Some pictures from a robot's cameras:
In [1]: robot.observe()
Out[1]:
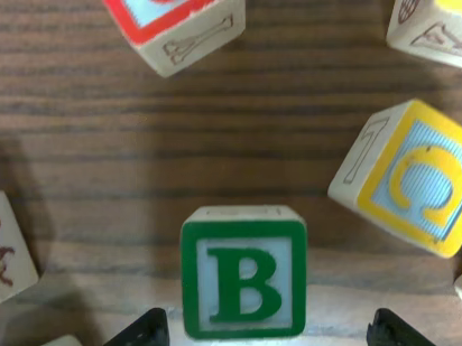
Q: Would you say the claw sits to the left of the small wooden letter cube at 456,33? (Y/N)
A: Y
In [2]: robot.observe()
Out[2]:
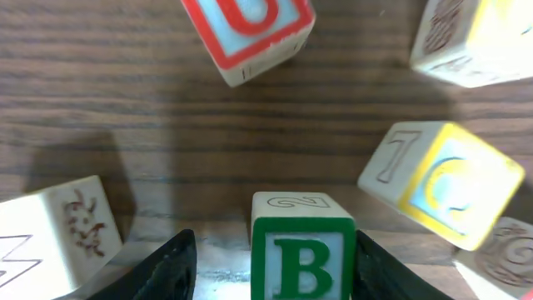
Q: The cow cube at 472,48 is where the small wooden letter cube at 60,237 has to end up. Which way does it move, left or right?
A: Right
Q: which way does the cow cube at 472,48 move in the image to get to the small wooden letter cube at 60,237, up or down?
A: Down
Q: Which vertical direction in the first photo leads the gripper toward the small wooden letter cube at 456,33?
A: Up
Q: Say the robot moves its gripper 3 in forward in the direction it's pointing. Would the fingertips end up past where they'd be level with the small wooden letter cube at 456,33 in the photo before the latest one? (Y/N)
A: Y
